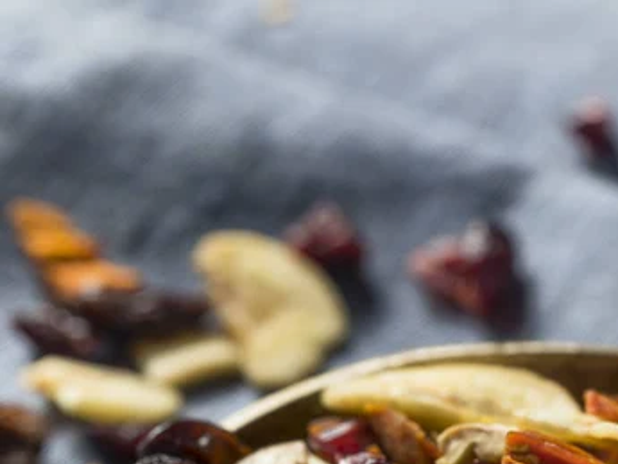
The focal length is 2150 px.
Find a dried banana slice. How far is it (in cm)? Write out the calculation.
Position in the image: (455, 395)
Edges: (325, 391), (574, 400)
Apparent size = sqrt((574 - 325)^2 + (400 - 391)^2) = 249 px
Actual size: about 3.8 cm
Distance from the camera = focal length * actual size / apparent size = 2150 * 3.8 / 249 = 32.8 cm
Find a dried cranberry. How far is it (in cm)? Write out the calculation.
Position in the image: (142, 310)
Edges: (72, 309), (206, 312)
Apparent size = sqrt((206 - 72)^2 + (312 - 309)^2) = 134 px
Actual size: about 2.8 cm
Distance from the camera = focal length * actual size / apparent size = 2150 * 2.8 / 134 = 44.9 cm
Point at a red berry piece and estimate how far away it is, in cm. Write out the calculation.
Position in the image: (470, 269)
Edges: (411, 258), (518, 280)
Apparent size = sqrt((518 - 411)^2 + (280 - 258)^2) = 109 px
Actual size: about 2.2 cm
Distance from the camera = focal length * actual size / apparent size = 2150 * 2.2 / 109 = 43.4 cm
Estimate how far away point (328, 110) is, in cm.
47.4
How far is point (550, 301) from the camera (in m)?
0.439
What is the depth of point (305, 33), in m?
0.516
